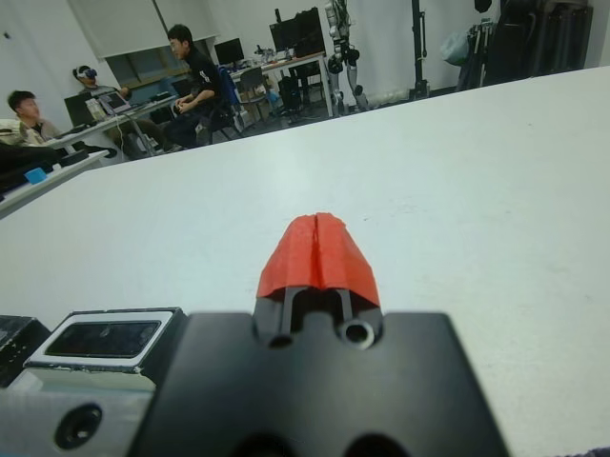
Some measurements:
**Question:** Assess if the surface at [597, 80] is at a larger distance from the camera than the surface at [367, 27]. Return a boolean.
**Answer:** false

**Question:** Given the surface at [397, 94] and the surface at [553, 47], return the one farther from the camera.
**Answer:** the surface at [397, 94]

**Question:** What's the z-distance of the surface at [400, 261] from the camera? Answer in meters.
**Answer:** 0.22 m

**Question:** The surface at [543, 49] vs the surface at [376, 39], which is nearer the lens?
**Answer:** the surface at [543, 49]

**Question:** Say how far the surface at [397, 94] is from the surface at [376, 39]. Answer in meters.
**Answer:** 0.55 m

**Question:** Quick check: how far is the surface at [367, 27] from the surface at [553, 47]? Answer in meters.
**Answer:** 1.71 m

**Question:** Measure how far the surface at [543, 49] and the surface at [400, 261] are from each other. Answer in meters.
**Answer:** 2.22 m

